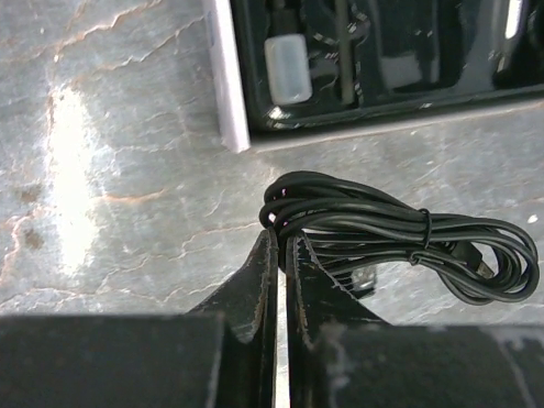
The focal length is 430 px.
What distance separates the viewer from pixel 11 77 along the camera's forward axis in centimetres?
22.1

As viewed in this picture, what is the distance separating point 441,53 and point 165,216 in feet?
0.607

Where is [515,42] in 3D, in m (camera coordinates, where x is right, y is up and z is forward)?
(0.145, 0.096, 0.245)

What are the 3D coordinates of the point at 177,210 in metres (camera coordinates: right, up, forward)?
(-0.056, -0.004, 0.260)

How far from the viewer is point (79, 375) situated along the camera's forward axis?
32mm

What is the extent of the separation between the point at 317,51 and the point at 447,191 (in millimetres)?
161

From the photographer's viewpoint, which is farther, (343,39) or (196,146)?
(196,146)

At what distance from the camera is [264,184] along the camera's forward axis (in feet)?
0.886

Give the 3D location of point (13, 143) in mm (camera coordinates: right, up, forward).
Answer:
(-136, 32, 229)

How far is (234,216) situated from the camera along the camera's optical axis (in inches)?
10.64

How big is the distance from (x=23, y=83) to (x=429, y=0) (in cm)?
22.2

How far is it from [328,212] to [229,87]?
0.081m

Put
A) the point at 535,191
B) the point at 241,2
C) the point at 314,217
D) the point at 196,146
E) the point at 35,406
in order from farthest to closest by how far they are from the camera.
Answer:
the point at 535,191 > the point at 196,146 > the point at 241,2 > the point at 314,217 > the point at 35,406

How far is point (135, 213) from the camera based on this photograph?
254 millimetres

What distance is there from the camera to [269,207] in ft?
0.479

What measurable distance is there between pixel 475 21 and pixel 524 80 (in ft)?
0.177

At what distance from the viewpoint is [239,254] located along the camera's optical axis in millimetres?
277

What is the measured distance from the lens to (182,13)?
23.3 centimetres

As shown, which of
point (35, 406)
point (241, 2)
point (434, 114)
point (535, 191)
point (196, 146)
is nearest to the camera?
point (35, 406)

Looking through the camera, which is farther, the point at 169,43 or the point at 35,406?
the point at 169,43

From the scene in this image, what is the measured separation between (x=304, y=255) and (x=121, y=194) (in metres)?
0.164

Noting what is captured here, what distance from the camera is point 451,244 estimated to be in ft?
0.517
